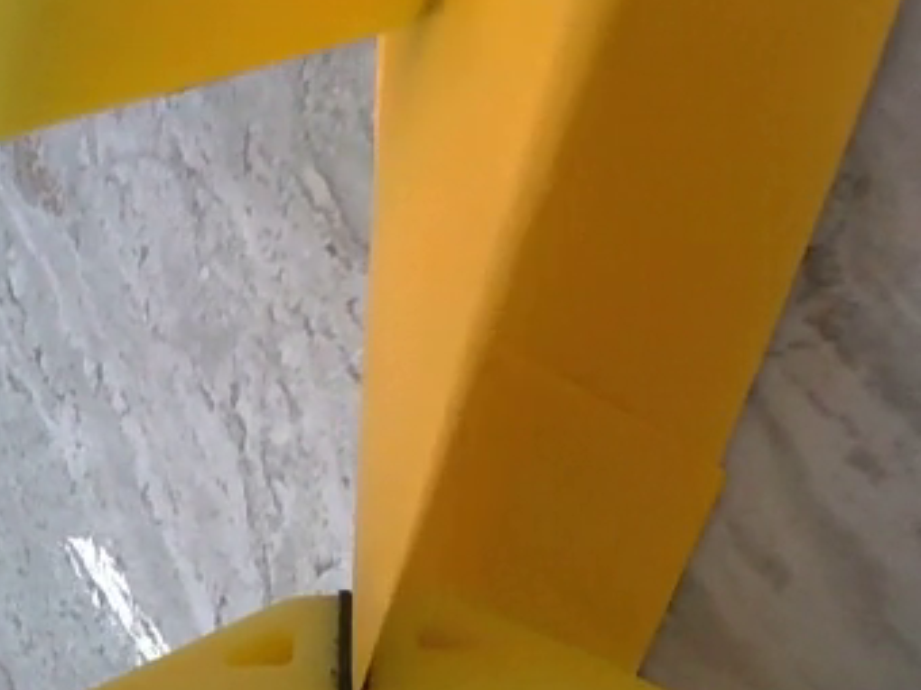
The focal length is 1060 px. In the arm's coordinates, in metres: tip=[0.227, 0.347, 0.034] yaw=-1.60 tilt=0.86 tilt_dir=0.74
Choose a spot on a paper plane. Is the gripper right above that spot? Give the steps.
Paper plane: pixel (713, 82)
Spot straight below the gripper: (469, 607)
Gap right in the image ≈ 0.034 m
Gap up in the image ≈ 0.045 m
Image right, in the arm's axes = (cos(yaw), sin(yaw)) = (cos(-1.60), sin(-1.60)) = (-0.029, -1.000)
Image up, in the arm's axes = (-sin(yaw), cos(yaw)) = (1.000, -0.029)
Move = gap right × image right + gap up × image up = 0.034 × (-0.029, -1.000) + 0.045 × (1.000, -0.029) = (0.044, -0.035) m
Goal = tip + move = (0.227, 0.347) + (0.044, -0.035) = (0.271, 0.312) m
Distance to move = √(0.044² + (-0.035)²) = 0.056 m
Lined up (within 0.02 m)? 0.056 ≥ 0.02, so no
